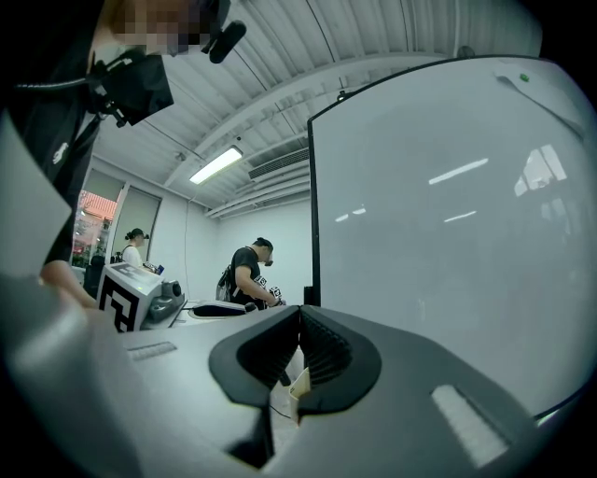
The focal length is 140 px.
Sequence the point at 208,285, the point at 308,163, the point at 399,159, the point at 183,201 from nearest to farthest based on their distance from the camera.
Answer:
1. the point at 399,159
2. the point at 308,163
3. the point at 183,201
4. the point at 208,285

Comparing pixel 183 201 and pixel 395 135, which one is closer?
pixel 395 135

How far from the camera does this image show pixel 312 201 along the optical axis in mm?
348

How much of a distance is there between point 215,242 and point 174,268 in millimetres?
1219

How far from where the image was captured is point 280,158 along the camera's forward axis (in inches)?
69.66

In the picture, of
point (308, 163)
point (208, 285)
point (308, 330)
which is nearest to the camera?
point (308, 330)

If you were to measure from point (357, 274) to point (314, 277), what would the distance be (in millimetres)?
96

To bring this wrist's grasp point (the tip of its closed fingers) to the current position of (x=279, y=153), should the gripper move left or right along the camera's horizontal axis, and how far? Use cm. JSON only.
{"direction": "left", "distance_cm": 29.9}

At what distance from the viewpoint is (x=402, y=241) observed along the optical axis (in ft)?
0.664

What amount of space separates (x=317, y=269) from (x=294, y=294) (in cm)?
227.2

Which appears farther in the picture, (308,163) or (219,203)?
(219,203)

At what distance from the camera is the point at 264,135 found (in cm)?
152.1

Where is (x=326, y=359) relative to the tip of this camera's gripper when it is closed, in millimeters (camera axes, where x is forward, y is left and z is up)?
(-41, -22, -18)

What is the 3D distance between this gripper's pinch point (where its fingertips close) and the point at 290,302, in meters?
2.523

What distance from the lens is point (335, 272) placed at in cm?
27.6

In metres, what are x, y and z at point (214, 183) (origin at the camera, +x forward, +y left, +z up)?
(2.415, 1.706, 1.057)

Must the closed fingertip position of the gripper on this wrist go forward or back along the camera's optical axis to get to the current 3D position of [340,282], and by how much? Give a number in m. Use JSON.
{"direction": "forward", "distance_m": 0.157}

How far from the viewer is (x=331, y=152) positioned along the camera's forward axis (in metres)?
0.334

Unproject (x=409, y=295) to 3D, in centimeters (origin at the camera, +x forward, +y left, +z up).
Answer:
(17.9, -17.1, -9.2)

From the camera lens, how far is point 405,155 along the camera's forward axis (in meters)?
0.210

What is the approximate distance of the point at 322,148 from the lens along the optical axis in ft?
1.175

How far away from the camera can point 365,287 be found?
232 millimetres

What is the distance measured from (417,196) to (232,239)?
3.494 metres

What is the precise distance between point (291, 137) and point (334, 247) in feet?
5.485

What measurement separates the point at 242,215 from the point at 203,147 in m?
1.875

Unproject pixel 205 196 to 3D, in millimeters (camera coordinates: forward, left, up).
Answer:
(2812, 2189, 935)

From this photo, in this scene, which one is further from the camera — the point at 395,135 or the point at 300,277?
the point at 300,277
